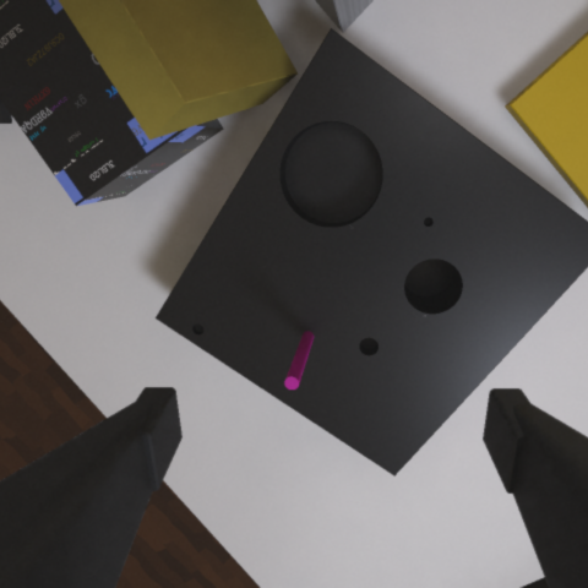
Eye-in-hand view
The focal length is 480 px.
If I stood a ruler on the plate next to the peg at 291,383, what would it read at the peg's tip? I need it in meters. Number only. 0.053
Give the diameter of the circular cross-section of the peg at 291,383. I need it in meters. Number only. 0.006
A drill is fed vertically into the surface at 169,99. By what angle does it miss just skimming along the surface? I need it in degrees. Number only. 62
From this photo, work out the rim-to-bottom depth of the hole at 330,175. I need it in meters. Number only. 0.015
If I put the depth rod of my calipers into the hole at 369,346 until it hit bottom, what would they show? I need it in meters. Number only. 0.009
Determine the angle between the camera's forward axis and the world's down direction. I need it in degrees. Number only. 20
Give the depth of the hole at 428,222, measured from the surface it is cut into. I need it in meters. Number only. 0.008
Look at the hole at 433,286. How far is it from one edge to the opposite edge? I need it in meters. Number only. 0.029
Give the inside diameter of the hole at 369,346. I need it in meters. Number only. 0.010
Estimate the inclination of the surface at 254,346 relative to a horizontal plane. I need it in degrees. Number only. 0
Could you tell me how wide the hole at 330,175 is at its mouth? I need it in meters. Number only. 0.050
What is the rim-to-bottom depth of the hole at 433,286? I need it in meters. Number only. 0.031
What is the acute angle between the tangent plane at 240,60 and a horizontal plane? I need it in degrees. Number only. 62
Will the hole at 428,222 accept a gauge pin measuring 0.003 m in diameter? Yep
